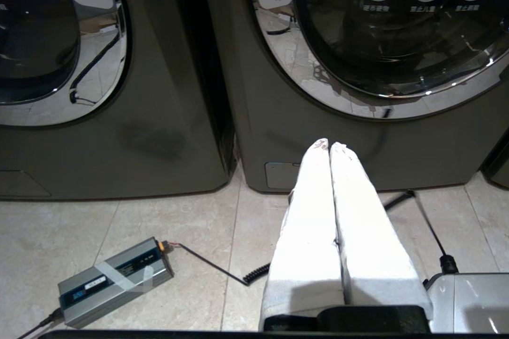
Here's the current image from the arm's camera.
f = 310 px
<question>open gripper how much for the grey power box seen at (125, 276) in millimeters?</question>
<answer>Approx. 106 millimetres</answer>
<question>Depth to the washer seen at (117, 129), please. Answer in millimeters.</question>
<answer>Approx. 655 millimetres</answer>
